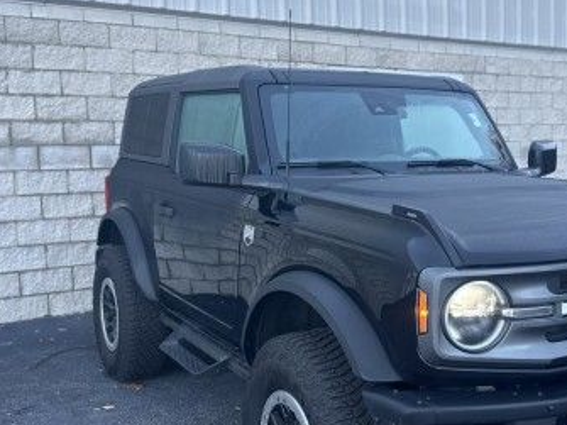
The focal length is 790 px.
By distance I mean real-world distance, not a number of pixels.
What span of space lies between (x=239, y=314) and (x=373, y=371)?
1.22m

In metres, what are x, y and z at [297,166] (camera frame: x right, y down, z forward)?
(0.07, -0.21, 3.75)

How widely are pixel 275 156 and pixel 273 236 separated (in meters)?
0.51

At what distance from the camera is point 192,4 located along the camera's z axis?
25.2 ft

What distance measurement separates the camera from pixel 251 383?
3260 mm

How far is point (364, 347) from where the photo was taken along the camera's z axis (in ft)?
8.90

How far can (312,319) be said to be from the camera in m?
3.31

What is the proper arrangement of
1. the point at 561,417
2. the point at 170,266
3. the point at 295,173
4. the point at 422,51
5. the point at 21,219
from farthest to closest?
the point at 422,51 > the point at 21,219 > the point at 170,266 > the point at 295,173 > the point at 561,417

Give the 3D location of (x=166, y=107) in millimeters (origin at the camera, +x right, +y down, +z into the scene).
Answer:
(-706, -643, 4981)

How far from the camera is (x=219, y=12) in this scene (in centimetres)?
784

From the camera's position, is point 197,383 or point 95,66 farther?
point 95,66

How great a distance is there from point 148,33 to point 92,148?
119 centimetres

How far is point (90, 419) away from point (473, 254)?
300 centimetres

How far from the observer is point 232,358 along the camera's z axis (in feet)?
12.8

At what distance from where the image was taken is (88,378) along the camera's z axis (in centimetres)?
557

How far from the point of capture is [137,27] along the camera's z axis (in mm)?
7516

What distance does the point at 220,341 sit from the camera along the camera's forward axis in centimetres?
407

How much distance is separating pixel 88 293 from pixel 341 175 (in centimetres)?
435

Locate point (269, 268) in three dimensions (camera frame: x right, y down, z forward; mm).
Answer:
(-54, 238, 3415)

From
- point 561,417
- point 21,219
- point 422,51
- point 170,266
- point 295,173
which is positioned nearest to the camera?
point 561,417

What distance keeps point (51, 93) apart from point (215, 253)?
3800mm

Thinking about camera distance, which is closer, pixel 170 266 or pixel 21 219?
pixel 170 266
